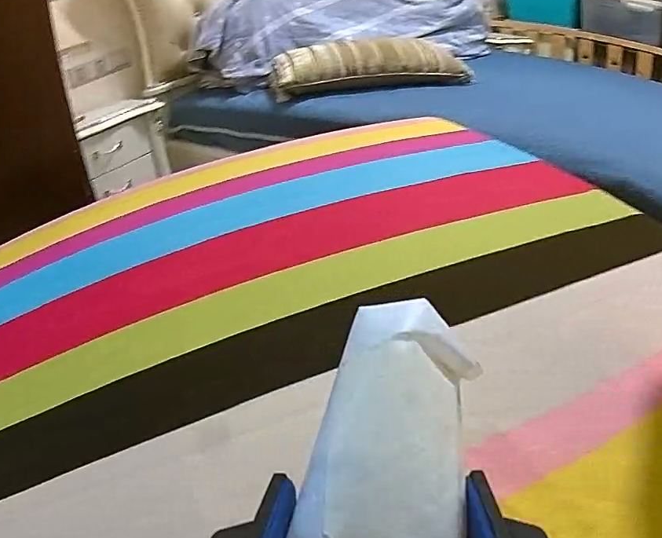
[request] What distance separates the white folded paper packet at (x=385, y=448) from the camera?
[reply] 10.0 centimeters, roughly.
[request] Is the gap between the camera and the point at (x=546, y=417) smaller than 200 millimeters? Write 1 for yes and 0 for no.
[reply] 1
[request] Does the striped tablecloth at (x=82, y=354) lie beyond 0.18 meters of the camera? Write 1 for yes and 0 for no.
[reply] 1
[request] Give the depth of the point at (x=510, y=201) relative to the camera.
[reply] 31.8 centimeters.
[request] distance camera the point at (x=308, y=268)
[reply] Close to 26.6 centimeters.
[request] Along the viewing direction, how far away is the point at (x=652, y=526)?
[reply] Roughly 11.3 centimeters from the viewpoint.
